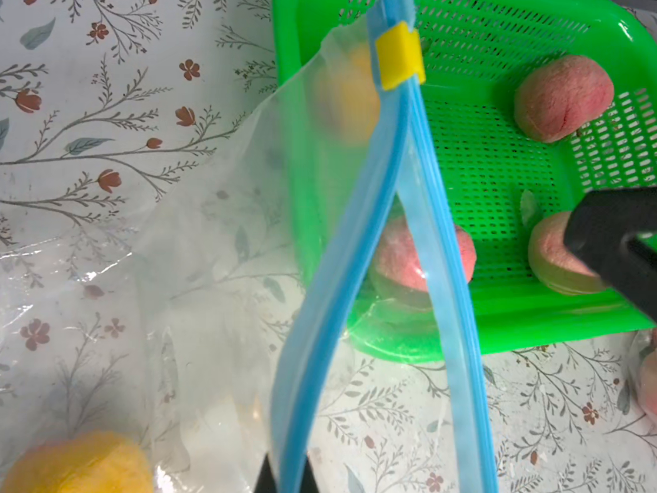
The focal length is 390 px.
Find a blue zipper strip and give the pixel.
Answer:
(337, 273)

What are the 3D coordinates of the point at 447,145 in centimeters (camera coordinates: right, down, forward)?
(11.1, -9.1, 39.2)

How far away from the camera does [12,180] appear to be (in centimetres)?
24.1

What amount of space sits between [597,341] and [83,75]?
0.510 metres

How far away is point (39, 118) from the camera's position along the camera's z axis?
0.255m

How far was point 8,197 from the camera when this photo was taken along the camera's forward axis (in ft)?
0.781

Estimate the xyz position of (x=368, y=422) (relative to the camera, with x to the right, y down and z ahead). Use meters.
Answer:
(0.029, 0.125, 0.306)

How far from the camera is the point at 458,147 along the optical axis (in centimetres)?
39.6

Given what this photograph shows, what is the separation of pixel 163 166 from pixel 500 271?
30.6 cm

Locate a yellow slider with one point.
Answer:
(399, 55)

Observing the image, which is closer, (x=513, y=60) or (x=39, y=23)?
(x=39, y=23)

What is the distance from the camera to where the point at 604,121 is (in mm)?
417

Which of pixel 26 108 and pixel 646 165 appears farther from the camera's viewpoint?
pixel 646 165

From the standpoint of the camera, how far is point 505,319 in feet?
0.924

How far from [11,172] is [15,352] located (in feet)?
0.359

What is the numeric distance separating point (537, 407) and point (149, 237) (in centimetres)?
35.7

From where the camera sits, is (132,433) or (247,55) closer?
(132,433)

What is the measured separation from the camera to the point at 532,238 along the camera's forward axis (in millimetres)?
374

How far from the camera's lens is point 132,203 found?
0.269 metres
